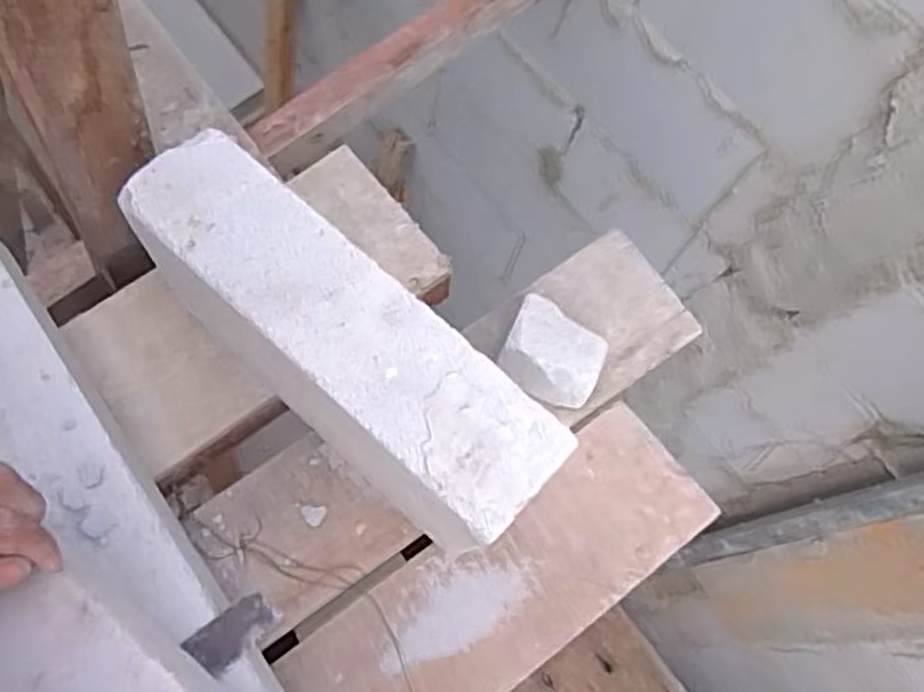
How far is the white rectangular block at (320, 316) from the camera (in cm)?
52.5
